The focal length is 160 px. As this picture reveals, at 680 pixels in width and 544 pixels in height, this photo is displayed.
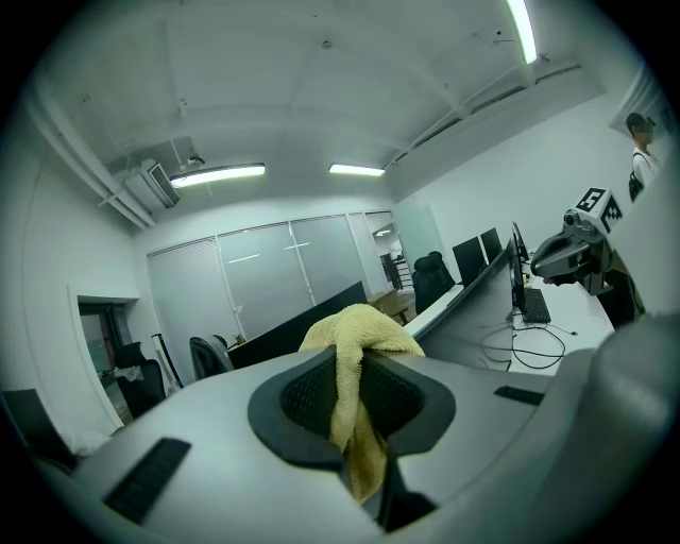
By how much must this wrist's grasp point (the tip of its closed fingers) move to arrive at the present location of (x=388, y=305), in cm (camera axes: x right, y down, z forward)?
(83.6, 62.8, 268.3)

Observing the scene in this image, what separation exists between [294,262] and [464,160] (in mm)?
3725

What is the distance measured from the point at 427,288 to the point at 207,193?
11.234 feet

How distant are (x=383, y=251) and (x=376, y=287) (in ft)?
2.773

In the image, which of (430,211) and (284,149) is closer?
(284,149)

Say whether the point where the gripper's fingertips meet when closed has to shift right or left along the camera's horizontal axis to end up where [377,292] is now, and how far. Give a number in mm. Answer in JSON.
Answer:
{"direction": "right", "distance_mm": 736}

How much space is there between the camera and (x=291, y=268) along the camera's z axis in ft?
8.157

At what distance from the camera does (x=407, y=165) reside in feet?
11.004

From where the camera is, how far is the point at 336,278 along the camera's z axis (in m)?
2.831

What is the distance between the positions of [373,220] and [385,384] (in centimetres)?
370.3

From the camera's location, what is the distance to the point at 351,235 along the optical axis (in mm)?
3144

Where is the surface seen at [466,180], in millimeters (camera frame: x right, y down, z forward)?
(2413, -1694, 2394)

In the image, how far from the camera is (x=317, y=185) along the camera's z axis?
9.620ft

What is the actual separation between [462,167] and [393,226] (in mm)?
2025

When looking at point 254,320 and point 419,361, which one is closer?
point 419,361

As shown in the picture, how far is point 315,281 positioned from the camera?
263.6 centimetres

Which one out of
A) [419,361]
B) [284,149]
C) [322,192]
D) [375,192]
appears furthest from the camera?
[375,192]

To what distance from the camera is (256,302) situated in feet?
7.072

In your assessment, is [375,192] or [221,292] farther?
[375,192]

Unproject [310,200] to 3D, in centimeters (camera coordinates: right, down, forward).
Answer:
(-57.3, -126.0, 282.7)

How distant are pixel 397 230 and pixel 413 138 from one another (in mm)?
2171

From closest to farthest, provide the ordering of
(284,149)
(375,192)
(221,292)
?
(221,292), (284,149), (375,192)

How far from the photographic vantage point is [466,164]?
228.8 cm

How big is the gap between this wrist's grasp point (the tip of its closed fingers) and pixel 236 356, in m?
0.264

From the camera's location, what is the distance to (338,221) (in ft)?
10.023

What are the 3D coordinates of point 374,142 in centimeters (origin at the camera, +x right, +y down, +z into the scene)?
(67.5, -256.6, 276.8)

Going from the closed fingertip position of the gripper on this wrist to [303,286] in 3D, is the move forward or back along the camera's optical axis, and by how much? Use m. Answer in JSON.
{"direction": "forward", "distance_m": 2.422}
